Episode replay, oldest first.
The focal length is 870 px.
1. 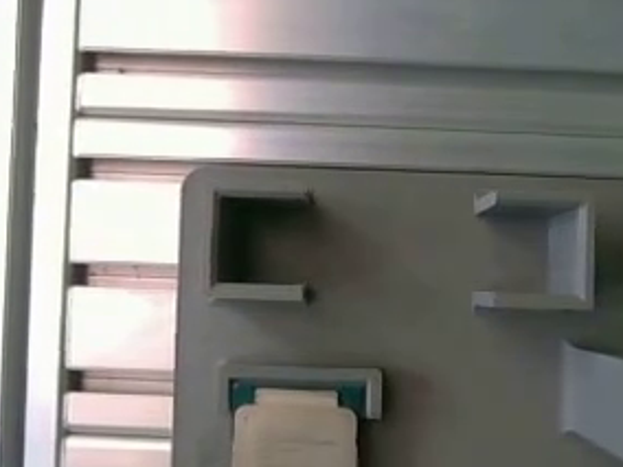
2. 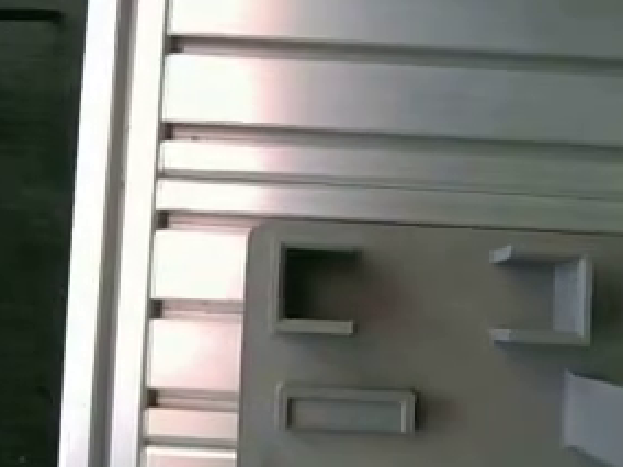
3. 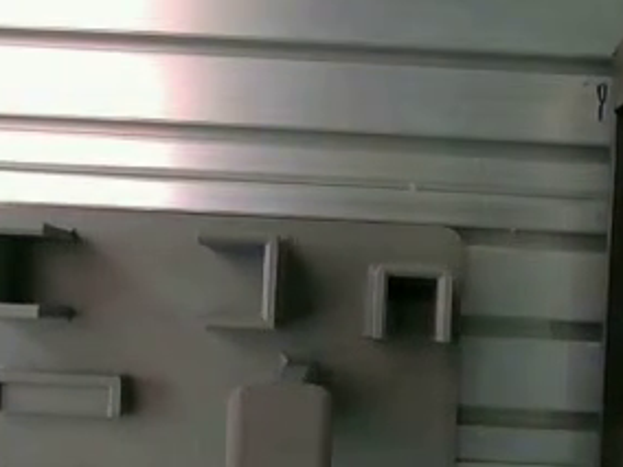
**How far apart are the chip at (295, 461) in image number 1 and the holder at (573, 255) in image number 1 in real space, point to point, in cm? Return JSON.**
{"answer_cm": 11.8}

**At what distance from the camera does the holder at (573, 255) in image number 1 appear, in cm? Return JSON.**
{"answer_cm": 28.6}

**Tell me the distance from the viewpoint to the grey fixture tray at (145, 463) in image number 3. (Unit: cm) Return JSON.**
{"answer_cm": 37.6}

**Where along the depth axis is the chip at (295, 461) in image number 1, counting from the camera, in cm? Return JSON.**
{"answer_cm": 30.0}

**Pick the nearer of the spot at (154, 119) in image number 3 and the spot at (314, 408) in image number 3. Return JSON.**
{"answer": "spot at (314, 408) in image number 3"}

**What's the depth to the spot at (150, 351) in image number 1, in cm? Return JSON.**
{"answer_cm": 32.6}

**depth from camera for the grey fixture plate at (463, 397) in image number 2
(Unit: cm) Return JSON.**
{"answer_cm": 37.6}

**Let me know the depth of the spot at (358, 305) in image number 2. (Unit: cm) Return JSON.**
{"answer_cm": 38.1}

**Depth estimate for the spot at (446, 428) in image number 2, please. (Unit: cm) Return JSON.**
{"answer_cm": 37.5}

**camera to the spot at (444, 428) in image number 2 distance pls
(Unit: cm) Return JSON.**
{"answer_cm": 37.5}

